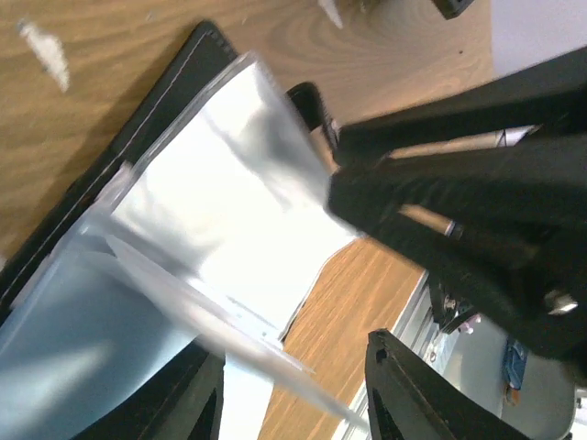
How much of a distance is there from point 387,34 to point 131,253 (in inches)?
8.34

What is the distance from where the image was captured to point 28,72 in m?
0.08

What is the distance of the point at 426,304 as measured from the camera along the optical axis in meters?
0.32

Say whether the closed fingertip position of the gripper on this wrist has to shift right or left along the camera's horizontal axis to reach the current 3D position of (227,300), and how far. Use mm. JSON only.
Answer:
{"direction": "left", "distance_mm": 24}

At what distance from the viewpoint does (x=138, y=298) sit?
4.07 inches

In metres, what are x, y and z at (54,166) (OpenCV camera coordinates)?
(-0.058, -0.014, 0.087)

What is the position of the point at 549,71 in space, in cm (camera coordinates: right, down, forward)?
(6.6, -3.9, 9.2)

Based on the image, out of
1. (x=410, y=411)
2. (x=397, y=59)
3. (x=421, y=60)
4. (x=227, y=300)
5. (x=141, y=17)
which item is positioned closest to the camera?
(x=410, y=411)

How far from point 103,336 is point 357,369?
0.544 ft

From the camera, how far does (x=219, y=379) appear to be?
0.315ft

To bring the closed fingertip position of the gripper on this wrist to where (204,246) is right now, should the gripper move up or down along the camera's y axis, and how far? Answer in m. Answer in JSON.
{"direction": "up", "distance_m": 0.027}

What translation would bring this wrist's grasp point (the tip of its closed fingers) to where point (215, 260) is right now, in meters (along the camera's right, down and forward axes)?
(-0.027, -0.022, 0.027)

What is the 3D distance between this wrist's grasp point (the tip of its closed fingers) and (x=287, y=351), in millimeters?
74

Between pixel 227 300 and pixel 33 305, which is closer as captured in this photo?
pixel 33 305

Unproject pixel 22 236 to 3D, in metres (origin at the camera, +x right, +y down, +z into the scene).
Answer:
(-0.063, 0.003, 0.083)

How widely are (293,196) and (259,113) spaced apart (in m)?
0.04

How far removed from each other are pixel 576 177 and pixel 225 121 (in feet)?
0.31

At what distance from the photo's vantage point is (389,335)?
0.09 metres

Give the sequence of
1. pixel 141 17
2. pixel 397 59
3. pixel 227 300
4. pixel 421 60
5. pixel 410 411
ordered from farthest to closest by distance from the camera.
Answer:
1. pixel 421 60
2. pixel 397 59
3. pixel 227 300
4. pixel 141 17
5. pixel 410 411

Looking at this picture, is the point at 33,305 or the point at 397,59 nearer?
the point at 33,305

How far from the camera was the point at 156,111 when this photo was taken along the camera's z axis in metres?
0.10

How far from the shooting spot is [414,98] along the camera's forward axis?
0.27 metres

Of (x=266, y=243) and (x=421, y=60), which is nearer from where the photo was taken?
(x=266, y=243)

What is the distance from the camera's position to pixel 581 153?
7.1 cm

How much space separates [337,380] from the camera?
0.668 feet

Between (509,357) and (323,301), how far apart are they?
695 mm

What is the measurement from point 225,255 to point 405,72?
0.20 metres
